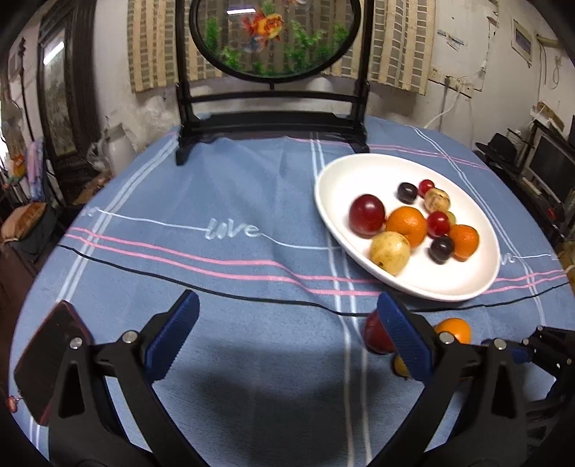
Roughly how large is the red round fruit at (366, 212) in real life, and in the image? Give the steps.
Actual size ≈ 4.1 cm
Edges: (366, 194), (366, 235)
Apparent size = 235 - 194 = 41 px
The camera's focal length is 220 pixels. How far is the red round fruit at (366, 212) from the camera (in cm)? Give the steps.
Distance from the camera = focal length · actual size / apparent size = 220 · 4.1 / 41 = 22.0 cm
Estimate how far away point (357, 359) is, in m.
0.141
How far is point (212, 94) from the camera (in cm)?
34.2
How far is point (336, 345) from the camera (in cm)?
14.8
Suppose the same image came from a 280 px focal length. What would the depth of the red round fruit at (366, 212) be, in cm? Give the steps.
Distance from the camera = focal length · actual size / apparent size = 280 · 4.1 / 41 = 28.0 cm
